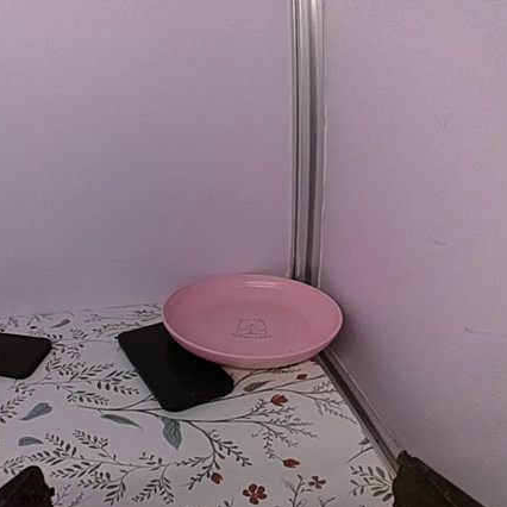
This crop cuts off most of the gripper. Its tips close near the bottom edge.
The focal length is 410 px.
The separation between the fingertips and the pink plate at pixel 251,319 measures 37 cm.
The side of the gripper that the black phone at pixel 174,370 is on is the left.
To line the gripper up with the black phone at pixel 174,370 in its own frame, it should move 4 cm to the left and 15 cm down.
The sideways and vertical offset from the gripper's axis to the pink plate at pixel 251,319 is 4 cm to the right and 15 cm down.
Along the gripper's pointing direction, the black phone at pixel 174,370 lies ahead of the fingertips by 25 cm.
